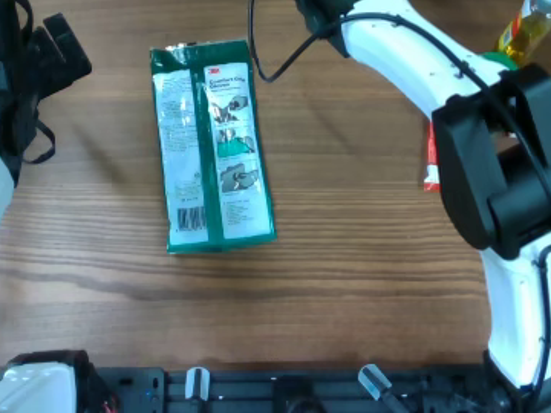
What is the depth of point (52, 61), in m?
0.700
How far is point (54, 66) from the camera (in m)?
0.702
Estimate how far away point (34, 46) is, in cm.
69.1
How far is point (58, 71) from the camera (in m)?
0.705
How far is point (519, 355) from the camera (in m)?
0.643
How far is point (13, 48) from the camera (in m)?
0.592
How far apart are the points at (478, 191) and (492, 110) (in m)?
0.070
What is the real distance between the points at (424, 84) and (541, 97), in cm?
9.0
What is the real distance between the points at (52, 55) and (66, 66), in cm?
2.9
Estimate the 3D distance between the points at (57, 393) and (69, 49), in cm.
33.6
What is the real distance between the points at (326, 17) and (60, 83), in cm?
27.6
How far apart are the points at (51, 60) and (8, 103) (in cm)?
15.8
